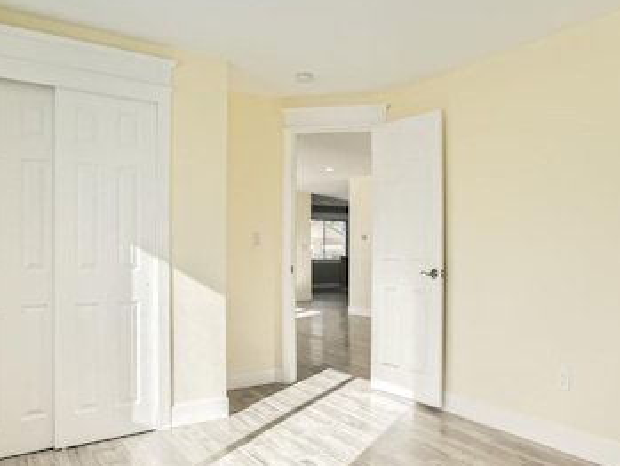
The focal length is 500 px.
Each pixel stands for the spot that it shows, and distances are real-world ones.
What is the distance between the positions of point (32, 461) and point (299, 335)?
413 centimetres

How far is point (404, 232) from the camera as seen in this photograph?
154 inches

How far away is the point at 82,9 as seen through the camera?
281cm

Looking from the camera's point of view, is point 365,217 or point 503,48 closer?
point 503,48

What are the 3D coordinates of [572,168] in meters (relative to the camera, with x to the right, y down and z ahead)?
(1.56, -0.38, 2.88)

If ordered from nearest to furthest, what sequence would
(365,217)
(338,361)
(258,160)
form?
(258,160)
(338,361)
(365,217)

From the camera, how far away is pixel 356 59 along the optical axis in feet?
11.3

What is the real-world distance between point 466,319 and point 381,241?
3.21ft

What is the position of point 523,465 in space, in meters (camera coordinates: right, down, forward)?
(1.19, 1.29, 2.67)

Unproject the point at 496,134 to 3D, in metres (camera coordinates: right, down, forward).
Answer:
(1.27, -0.66, 3.33)

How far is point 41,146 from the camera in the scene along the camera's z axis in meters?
2.96

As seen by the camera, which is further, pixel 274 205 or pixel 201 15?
pixel 274 205

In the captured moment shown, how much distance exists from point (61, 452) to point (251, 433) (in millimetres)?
1085

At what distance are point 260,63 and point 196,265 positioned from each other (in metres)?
1.47

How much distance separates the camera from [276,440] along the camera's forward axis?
3.03 meters

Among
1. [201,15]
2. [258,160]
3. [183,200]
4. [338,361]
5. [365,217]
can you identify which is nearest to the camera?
[201,15]

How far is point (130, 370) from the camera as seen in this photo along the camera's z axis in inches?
124

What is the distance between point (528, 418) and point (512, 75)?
2.21 m

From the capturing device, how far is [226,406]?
3.46 meters

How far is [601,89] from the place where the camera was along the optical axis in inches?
108

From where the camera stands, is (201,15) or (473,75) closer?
(201,15)

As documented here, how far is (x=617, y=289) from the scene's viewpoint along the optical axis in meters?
2.64

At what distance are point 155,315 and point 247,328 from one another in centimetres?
118
